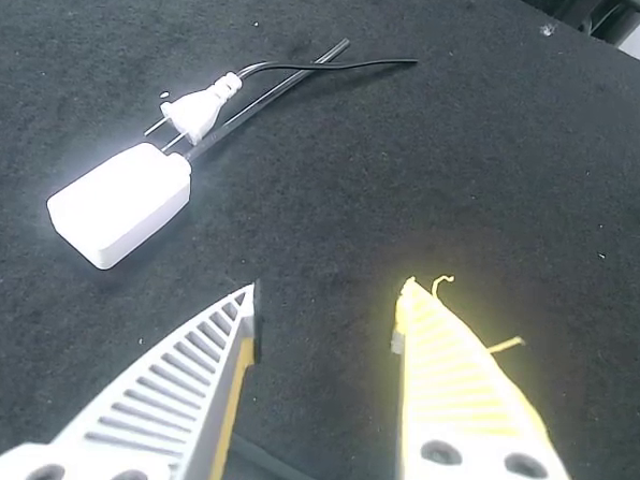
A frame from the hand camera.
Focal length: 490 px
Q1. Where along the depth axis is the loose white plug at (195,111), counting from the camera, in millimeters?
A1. 229 millimeters

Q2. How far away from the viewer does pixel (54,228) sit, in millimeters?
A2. 197 millimeters

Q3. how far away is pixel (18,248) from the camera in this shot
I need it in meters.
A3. 0.190 meters

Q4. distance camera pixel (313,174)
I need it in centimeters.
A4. 24.6 centimeters

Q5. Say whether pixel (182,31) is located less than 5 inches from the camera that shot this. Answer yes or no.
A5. no

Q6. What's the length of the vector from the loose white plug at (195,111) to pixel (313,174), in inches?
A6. 2.5 inches

